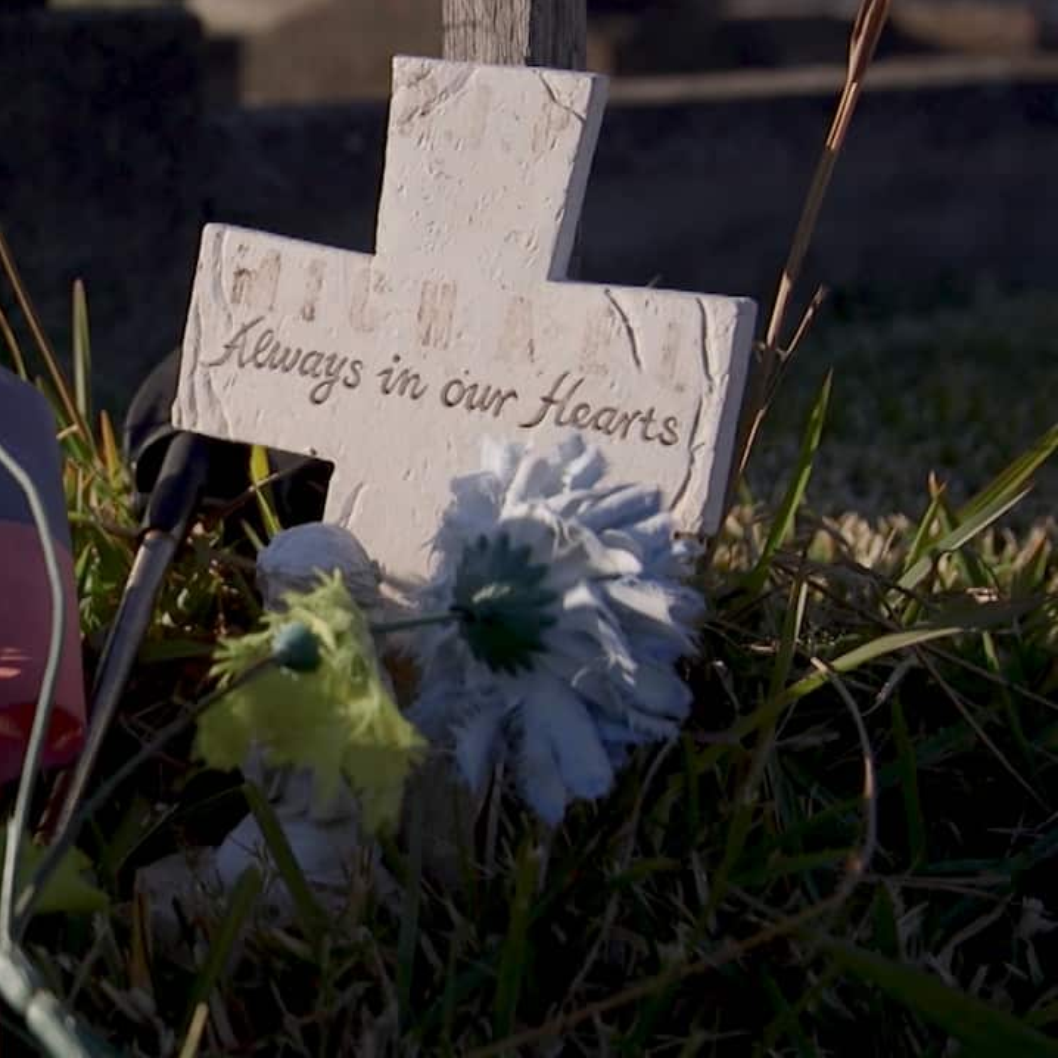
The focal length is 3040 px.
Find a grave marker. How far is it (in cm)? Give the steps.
Position in the image: (463, 324)
Edges: (190, 324), (752, 324)
Size in pixels = 752 - 190 = 562 px
Physical size ≈ 21.1 cm
Distance = focal length · physical size / size in pixels = 3040 · 21.1 / 562 = 114.1 cm
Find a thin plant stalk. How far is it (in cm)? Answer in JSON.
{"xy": [49, 662], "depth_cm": 102.8}
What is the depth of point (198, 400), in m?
1.21
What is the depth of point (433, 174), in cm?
115.0
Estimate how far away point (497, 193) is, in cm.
113.7
